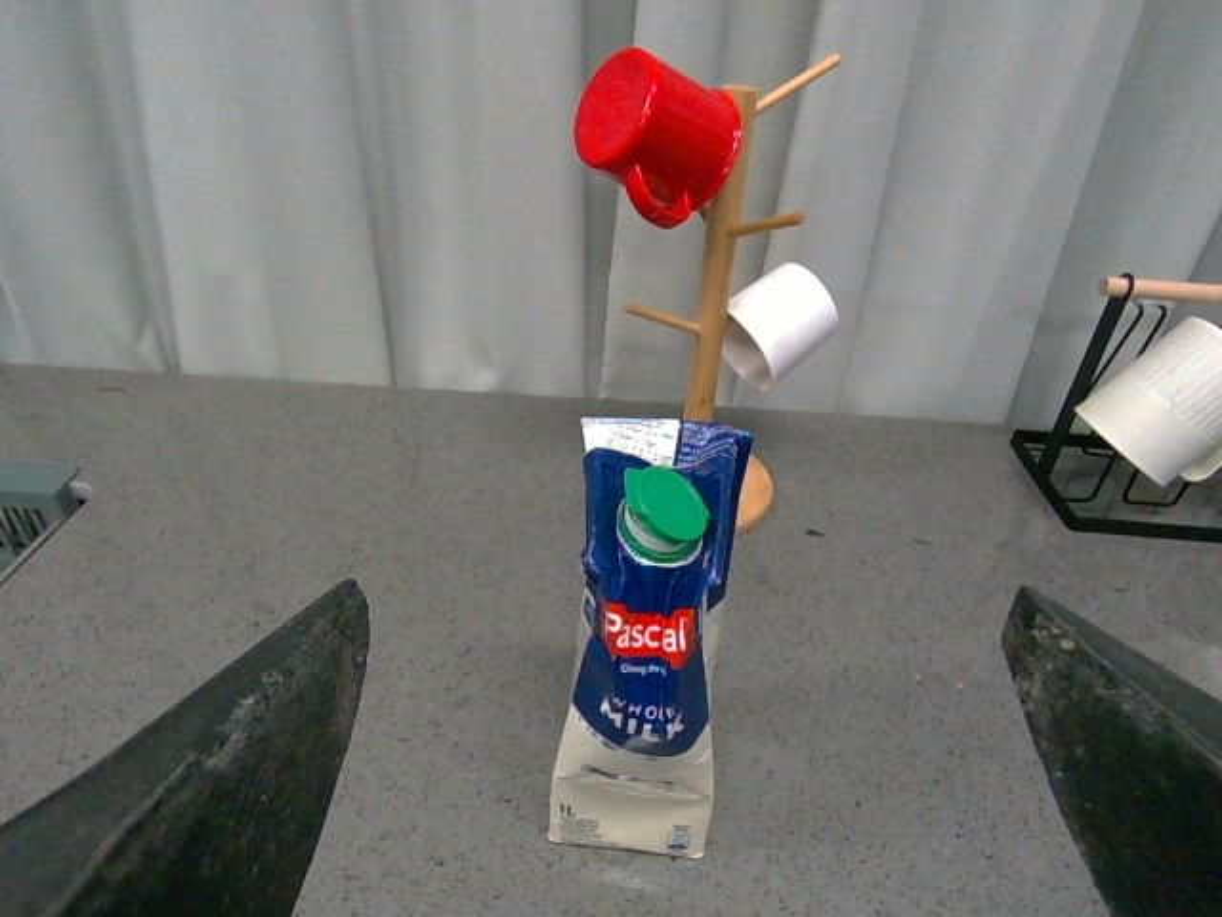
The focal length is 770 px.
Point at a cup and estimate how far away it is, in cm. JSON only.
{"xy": [663, 132], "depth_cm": 40.4}
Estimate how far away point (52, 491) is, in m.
0.548
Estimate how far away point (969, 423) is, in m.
0.724
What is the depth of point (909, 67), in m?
0.566
